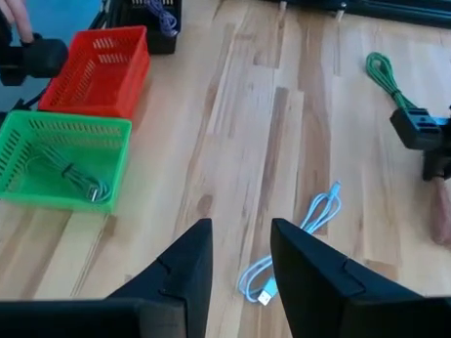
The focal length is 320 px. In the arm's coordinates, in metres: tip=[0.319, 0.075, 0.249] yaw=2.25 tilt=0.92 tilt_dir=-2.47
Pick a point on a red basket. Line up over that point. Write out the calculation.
Red basket: at (96, 88)
Going straight down, the gripper lands at: (224, 327)
Error right in the image ≈ -0.194 m
Error up in the image ≈ 0.330 m
Image right, in the arm's axes = (cos(yaw), sin(yaw)) = (cos(2.25), sin(2.25)) = (-0.628, 0.778)
Image up, in the arm's axes = (-sin(yaw), cos(yaw)) = (-0.778, -0.628)
Move = error right · image right + error up · image up = -0.194 · (-0.628, 0.778) + 0.330 · (-0.778, -0.628) = (-0.135, -0.358) m
New position = tip + move = (0.319, 0.075) + (-0.135, -0.358) = (0.184, -0.283) m
Distance to move = √((-0.135)² + (-0.358)²) = 0.383 m
Lined up before moving (within 0.02 m)? 0.383 ≥ 0.02, so no
